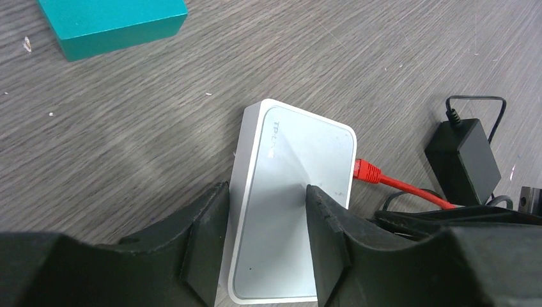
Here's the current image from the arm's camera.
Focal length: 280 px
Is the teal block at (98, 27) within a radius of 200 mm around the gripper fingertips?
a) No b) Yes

b)

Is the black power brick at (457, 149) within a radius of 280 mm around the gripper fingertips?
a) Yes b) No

a)

